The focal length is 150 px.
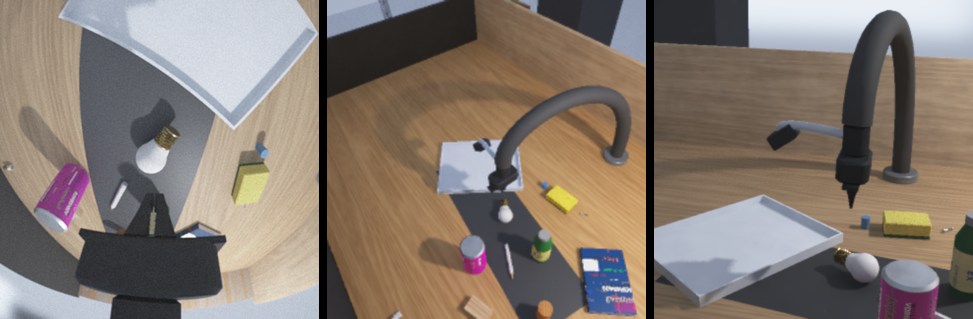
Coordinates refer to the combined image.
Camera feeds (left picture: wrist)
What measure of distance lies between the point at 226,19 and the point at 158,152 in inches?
8.05

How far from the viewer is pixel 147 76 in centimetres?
18.2

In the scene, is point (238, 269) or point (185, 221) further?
point (238, 269)

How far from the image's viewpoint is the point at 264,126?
209 millimetres

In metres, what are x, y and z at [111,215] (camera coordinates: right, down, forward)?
(-0.124, 0.142, 0.365)

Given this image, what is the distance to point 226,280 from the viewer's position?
0.711m

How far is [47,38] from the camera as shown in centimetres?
13.8

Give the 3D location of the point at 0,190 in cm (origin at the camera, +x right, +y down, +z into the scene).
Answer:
(-51.5, 9.8, 29.9)

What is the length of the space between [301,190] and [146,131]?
44.5 centimetres

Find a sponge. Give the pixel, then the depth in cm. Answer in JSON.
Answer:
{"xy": [249, 183], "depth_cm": 24.1}

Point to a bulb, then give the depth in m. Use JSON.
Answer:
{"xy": [156, 150], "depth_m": 0.204}

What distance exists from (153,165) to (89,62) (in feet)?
0.569

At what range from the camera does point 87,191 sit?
0.317m

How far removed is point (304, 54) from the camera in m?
0.124

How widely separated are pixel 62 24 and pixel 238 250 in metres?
0.842

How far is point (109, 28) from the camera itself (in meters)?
0.139

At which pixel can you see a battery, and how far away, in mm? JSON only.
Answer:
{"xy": [8, 167], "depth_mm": 281}

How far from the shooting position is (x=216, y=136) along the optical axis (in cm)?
22.7

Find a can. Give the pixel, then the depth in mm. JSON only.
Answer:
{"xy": [62, 198], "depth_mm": 207}

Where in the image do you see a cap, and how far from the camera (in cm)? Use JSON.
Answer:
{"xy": [262, 150], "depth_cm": 21.2}

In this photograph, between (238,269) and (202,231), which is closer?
(202,231)

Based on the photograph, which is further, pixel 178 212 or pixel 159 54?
pixel 178 212

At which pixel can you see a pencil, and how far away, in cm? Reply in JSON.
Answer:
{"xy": [118, 195], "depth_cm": 30.1}
